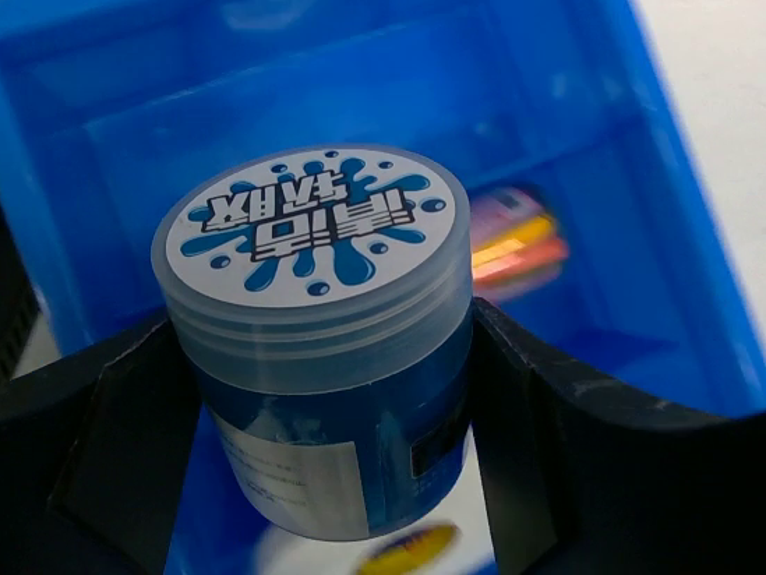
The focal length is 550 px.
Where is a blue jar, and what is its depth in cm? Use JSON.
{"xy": [318, 324], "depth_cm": 8.6}
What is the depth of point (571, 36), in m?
0.186
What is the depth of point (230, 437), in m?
0.110
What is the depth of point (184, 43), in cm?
19.2
